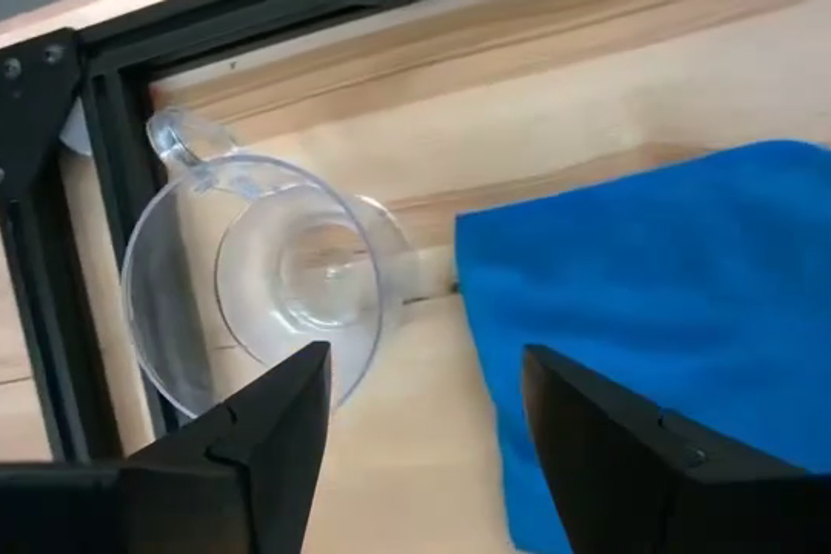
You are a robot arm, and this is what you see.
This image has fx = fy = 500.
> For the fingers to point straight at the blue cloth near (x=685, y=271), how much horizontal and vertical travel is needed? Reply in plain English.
Aiming the tool tip at the blue cloth without moving forward requires 0.091 m to the right and 0.001 m up.
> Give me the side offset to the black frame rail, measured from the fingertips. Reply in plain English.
The lateral move that lines the hand up with the black frame rail is 0.125 m to the left.
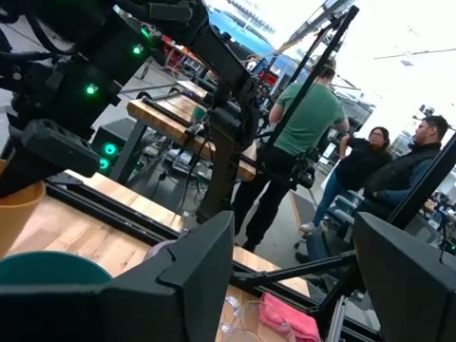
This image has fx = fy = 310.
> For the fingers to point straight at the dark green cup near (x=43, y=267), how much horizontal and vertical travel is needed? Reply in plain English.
Aiming the tool tip at the dark green cup near (x=43, y=267) without moving forward requires 0.172 m to the left and 0.080 m down.
